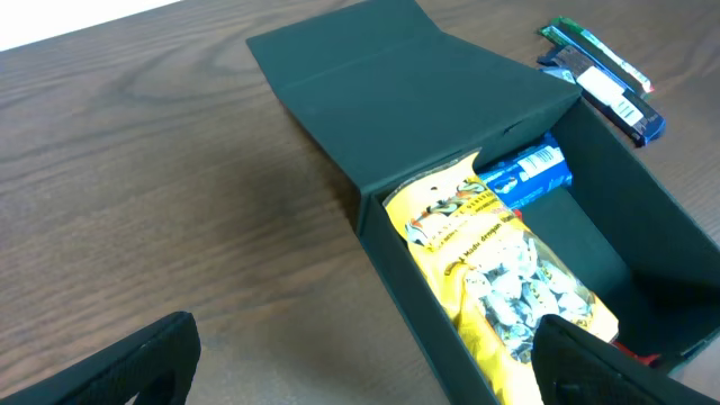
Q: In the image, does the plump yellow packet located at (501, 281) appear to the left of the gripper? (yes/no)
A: no
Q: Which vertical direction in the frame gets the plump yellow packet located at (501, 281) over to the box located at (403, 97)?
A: up
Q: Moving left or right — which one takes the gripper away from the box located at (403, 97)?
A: left
